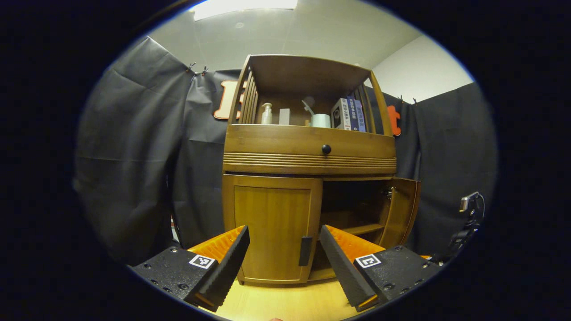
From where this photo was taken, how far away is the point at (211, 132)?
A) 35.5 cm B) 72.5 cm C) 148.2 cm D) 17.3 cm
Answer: B)
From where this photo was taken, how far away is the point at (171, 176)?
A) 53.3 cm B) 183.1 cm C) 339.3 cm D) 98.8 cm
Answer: A)
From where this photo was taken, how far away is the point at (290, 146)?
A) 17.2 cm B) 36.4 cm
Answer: B)
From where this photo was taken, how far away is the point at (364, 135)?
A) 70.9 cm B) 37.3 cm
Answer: B)
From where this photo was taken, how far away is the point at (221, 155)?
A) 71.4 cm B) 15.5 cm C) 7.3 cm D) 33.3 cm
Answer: A)
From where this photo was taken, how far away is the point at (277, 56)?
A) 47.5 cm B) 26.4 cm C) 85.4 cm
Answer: A)
